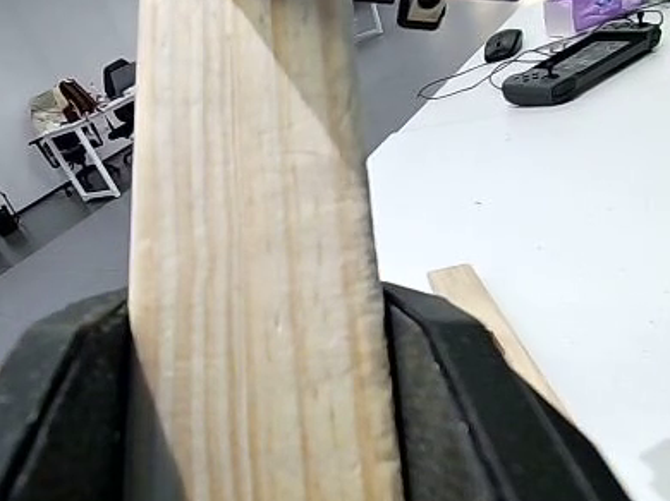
So how far away from us is the spot at pixel (253, 160) in this picture? Round it.
=> From where the picture was taken, the spot at pixel (253, 160) is about 0.09 m away.
Tell me the distance from the viewpoint to the spot at pixel (308, 50). Round it.
=> The camera sees the spot at pixel (308, 50) at a depth of 0.10 m.
Could you estimate how far the spot at pixel (263, 307) is from the camera? Round it.
=> Judging by eye, the spot at pixel (263, 307) is 0.08 m from the camera.
distance from camera to the spot at pixel (452, 344)? Round it.
=> The range from the camera to the spot at pixel (452, 344) is 0.07 m.
Estimate the camera's range to the spot at pixel (416, 366). Round it.
=> The distance between the camera and the spot at pixel (416, 366) comes out to 0.07 m.
In this picture, how far from the camera is the spot at pixel (363, 328)? Round it.
=> From where the picture was taken, the spot at pixel (363, 328) is about 0.08 m away.
How long would a straight line from the spot at pixel (363, 328) to the spot at pixel (79, 433) be? Round it.
=> The estimated distance from the spot at pixel (79, 433) to the spot at pixel (363, 328) is 0.04 m.
Measure how far the spot at pixel (416, 366) and the spot at pixel (308, 50) are from each other. Round it.
=> The distance from the spot at pixel (416, 366) to the spot at pixel (308, 50) is 0.06 m.
